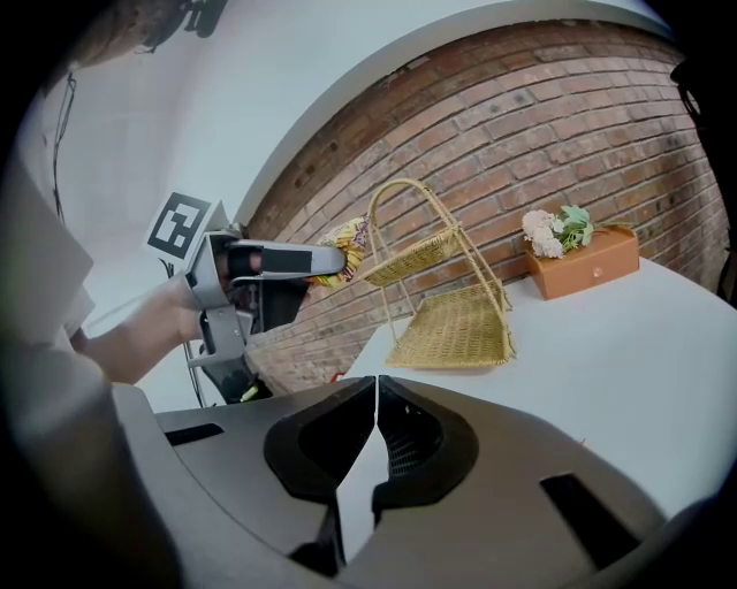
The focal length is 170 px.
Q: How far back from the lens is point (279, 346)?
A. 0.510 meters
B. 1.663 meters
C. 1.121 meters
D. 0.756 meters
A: C. 1.121 meters
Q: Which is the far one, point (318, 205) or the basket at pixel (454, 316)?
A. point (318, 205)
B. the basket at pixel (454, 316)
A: A. point (318, 205)
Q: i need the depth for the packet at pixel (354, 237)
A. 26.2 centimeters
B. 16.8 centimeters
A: B. 16.8 centimeters
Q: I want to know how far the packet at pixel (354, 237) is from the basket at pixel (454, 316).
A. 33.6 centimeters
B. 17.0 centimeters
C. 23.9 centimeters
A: A. 33.6 centimeters
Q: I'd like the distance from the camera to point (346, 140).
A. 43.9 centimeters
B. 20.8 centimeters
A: A. 43.9 centimeters
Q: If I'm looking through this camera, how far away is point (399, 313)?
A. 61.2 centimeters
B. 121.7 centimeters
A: A. 61.2 centimeters
